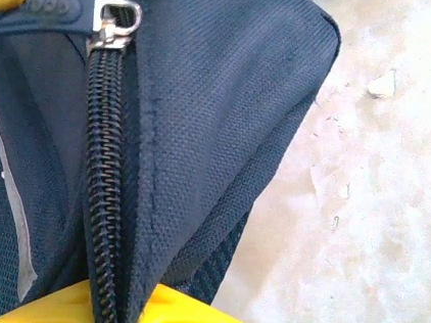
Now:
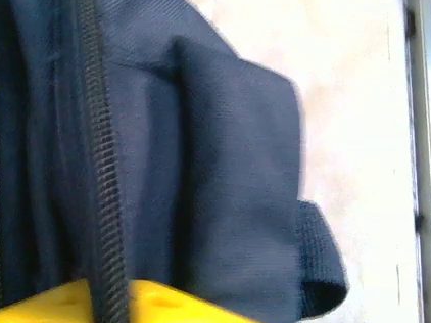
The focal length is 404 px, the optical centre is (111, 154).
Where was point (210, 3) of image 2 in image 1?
[388, 76]
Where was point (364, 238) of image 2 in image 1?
out of view
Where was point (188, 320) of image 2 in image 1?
on the gripper
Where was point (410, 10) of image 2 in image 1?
out of view
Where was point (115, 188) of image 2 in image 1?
moved
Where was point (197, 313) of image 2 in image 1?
on the gripper
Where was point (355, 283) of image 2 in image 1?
out of view
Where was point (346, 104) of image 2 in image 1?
out of view
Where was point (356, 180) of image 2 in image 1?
out of view
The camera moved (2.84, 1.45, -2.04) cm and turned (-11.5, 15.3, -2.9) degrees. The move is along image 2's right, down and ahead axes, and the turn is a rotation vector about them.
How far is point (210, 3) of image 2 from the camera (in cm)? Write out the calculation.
In image 1: (388, 76)
Lens distortion: too large to triangulate
Estimated depth ≈ 25.0 cm
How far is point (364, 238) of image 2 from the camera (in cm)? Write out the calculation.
In image 1: out of view, so can't triangulate
Estimated depth ≈ 19.3 cm
